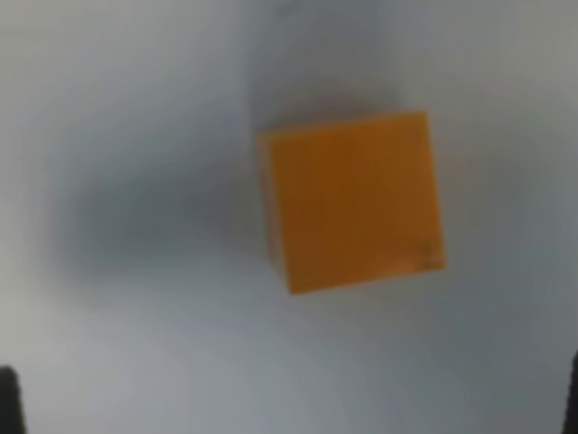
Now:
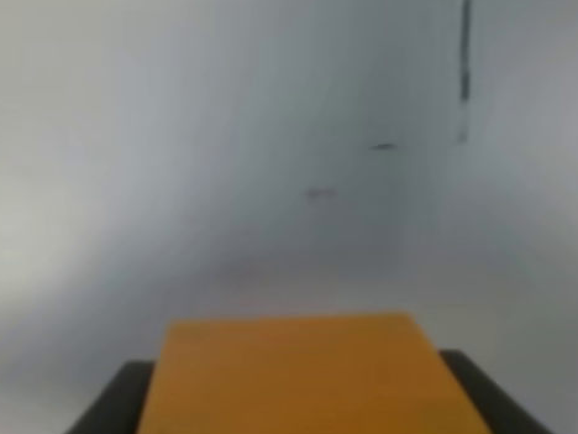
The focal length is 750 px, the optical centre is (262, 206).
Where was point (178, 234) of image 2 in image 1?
[201, 79]
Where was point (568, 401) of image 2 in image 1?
[517, 132]
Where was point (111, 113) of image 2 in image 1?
[131, 1]
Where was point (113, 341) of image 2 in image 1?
[175, 168]
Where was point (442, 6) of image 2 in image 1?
out of view
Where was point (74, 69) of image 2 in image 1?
out of view
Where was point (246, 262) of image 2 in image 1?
[255, 88]
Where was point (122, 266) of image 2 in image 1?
[168, 112]
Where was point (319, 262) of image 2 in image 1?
[308, 75]
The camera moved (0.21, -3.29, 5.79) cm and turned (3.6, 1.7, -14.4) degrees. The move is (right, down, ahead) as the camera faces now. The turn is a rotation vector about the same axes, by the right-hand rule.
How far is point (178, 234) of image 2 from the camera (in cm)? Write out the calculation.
Match in image 1: (201, 79)
Lens distortion: small
Corrected for the turn = (201, 79) rotated by (-3.6, -1.7, 14.4) degrees = (207, 112)
Disparity in y = 112 - 234 = -122 px
Pixels from centre = 112 - 206 = -94 px
Depth = (focal length * move down - pixels from centre * move ahead) / disparity = (750 * (-3.29) - (-94) * 5.79) / (-122) = (-2467.5 - (-544.26)) / (-122) = -1923.24 / (-122) = 15.8 cm
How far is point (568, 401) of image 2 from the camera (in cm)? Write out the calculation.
Match in image 1: (517, 132)
Lens distortion: small
Corrected for the turn = (517, 132) rotated by (-3.6, -1.7, 14.4) degrees = (497, 241)
Disparity in y = 241 - 401 = -160 px
Pixels from centre = 241 - 206 = 35 px
Depth = (focal length * move down - pixels from centre * move ahead) / disparity = (750 * (-3.29) - 35 * 5.79) / (-160) = (-2467.5 - 202.65) / (-160) = -2670.15 / (-160) = 16.7 cm
